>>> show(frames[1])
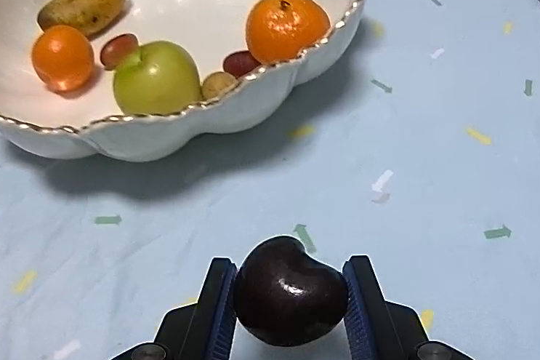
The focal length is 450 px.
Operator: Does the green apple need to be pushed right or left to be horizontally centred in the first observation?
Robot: right
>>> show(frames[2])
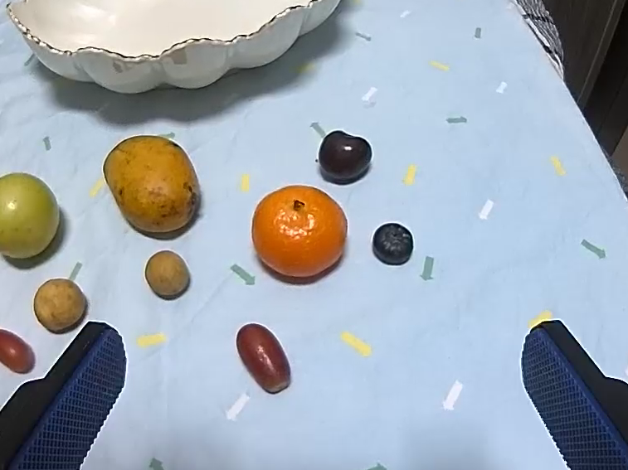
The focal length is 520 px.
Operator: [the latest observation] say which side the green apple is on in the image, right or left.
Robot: left
